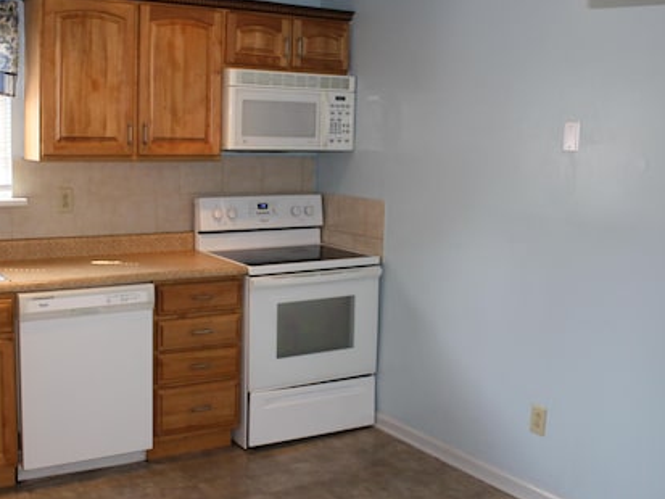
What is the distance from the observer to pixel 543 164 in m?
3.56

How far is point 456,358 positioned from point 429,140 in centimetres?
101

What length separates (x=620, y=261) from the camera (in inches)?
129

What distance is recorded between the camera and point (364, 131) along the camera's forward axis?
177 inches

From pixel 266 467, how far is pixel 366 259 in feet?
3.67

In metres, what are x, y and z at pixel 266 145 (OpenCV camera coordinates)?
(-0.33, -0.51, 4.30)

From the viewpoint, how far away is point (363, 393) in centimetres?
444

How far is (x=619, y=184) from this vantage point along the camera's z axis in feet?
10.7

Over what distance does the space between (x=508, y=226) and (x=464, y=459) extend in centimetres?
109

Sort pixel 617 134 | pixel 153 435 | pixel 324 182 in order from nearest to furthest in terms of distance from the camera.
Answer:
pixel 617 134 → pixel 153 435 → pixel 324 182

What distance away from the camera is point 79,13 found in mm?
3739

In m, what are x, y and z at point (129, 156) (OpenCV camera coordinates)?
(-0.93, -0.42, 3.97)

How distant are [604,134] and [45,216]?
98.8 inches

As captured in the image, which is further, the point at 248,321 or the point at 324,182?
the point at 324,182

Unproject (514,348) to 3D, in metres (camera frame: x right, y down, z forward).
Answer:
(0.76, 0.42, 3.74)

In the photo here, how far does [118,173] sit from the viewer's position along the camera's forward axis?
428 centimetres

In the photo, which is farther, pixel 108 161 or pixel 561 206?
pixel 108 161

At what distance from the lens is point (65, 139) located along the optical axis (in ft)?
12.4

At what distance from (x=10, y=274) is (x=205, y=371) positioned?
0.98 metres

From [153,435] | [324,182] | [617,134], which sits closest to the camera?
[617,134]

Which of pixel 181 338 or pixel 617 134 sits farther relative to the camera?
pixel 181 338

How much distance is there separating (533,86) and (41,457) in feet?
8.37

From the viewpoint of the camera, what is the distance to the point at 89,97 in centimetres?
381
